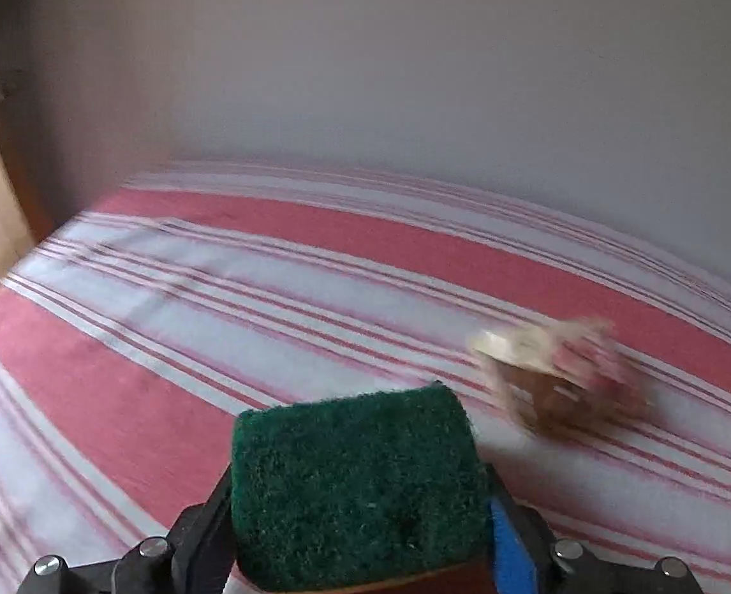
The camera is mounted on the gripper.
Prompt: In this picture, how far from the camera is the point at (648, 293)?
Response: 7.7 inches

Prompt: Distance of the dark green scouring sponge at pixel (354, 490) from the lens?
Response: 3.3 inches

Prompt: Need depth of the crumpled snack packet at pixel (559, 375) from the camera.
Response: 5.0 inches

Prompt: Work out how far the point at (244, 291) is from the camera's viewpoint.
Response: 7.6 inches

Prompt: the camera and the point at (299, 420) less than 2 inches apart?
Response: no

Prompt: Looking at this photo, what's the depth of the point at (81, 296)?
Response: 7.9 inches

